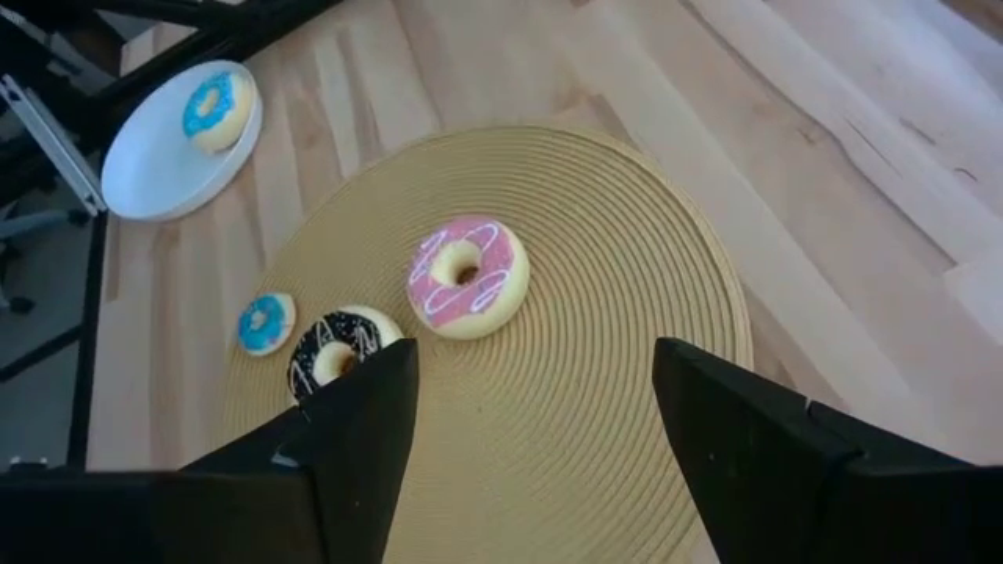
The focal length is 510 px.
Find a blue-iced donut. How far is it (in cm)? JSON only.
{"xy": [267, 323], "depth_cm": 37.8}
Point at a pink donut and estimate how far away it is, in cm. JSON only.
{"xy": [467, 279], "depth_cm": 34.2}
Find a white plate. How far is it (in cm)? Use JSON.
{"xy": [162, 177], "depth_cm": 51.4}
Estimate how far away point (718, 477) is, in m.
0.087
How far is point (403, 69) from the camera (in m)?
0.472
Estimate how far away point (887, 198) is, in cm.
28.4
